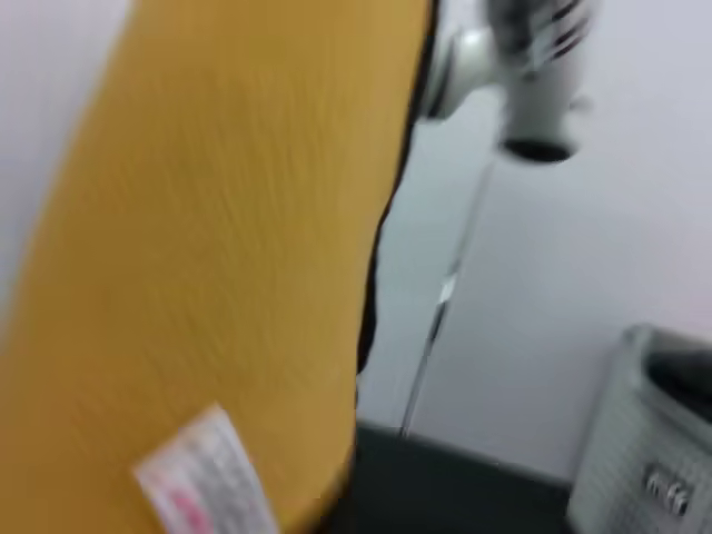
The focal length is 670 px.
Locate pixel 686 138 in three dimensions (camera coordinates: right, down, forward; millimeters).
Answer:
(320, -129, 674)

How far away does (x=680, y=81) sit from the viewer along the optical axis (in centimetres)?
66.8

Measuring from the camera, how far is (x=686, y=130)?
2.208ft

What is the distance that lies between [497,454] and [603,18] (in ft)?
1.503

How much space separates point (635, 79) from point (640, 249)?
0.555 ft

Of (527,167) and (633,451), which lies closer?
(633,451)

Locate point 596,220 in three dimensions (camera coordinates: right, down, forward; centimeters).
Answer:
(23.8, -4.9, 69.2)

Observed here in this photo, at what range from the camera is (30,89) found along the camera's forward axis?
3.489ft

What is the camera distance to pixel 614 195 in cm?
68.7

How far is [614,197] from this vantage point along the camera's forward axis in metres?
0.688

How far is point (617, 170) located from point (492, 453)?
32.2 centimetres

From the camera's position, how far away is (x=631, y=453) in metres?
0.555

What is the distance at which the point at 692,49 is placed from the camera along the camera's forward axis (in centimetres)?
66.3

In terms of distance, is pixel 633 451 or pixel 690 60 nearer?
pixel 633 451

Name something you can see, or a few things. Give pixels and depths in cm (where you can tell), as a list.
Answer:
- towel (221, 245)
- grey storage box (652, 445): 52.7 cm

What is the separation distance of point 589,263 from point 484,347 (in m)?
0.139

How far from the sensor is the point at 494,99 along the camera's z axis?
2.263 ft
